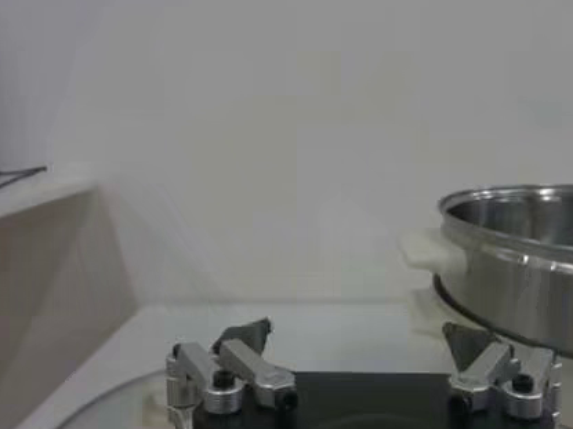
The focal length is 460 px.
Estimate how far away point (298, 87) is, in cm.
66.2
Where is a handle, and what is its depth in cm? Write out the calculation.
Location: (431, 254)
Endpoints: (402, 252), (464, 252)
Apparent size = 464 − 402 = 62 px
True size ≈ 4.7 cm
Distance = focal length × true size ÷ apparent size = 460 × 4.7 ÷ 62 = 34.9 cm
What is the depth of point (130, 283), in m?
0.74
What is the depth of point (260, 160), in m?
0.69
